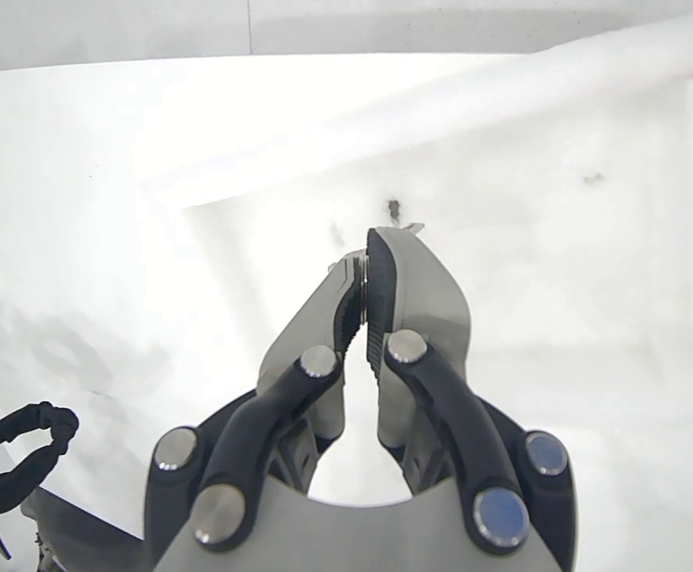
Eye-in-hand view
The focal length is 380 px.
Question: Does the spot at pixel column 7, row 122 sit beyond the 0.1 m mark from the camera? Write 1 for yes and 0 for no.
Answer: 1

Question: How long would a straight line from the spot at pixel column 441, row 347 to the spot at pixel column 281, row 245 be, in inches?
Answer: Best guess: 5.9 in.

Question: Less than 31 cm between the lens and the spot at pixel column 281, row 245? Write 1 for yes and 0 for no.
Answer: 1

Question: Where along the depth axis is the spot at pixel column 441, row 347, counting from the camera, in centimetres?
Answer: Close to 9.7 cm.

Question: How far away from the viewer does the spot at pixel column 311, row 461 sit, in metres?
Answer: Somewhere near 0.089 m.

